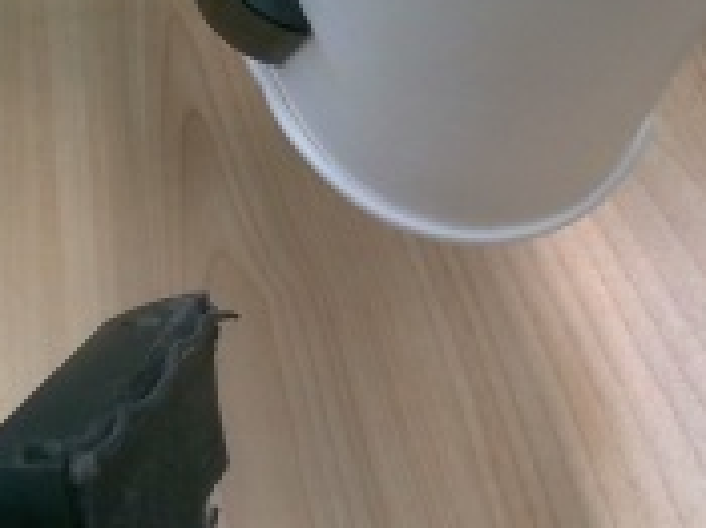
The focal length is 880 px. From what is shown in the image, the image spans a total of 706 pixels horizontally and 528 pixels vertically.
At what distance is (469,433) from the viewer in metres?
0.205

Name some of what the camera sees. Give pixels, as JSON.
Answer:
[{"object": "held cup", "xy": [498, 2]}]

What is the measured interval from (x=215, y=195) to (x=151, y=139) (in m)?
0.037

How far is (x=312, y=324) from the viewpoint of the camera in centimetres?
23.4

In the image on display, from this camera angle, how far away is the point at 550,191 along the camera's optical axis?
5.36 inches

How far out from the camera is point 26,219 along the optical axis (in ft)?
0.931

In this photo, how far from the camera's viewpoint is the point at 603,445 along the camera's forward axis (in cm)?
19.5

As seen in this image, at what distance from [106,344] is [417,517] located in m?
0.126

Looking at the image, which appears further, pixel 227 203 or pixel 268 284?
pixel 227 203

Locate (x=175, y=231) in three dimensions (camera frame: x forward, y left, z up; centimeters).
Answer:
(26.5, 5.1, 0.9)

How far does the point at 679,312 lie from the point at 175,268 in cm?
13.9

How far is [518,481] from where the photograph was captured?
196 mm

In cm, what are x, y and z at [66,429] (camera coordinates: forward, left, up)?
(7.2, 2.2, -1.3)

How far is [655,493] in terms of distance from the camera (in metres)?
0.185

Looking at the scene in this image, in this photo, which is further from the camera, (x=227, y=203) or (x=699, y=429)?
(x=227, y=203)

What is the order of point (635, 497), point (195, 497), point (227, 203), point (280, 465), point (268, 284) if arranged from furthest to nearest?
point (227, 203), point (268, 284), point (280, 465), point (635, 497), point (195, 497)

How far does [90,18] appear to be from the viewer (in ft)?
1.088

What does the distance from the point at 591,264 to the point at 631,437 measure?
4.8 cm
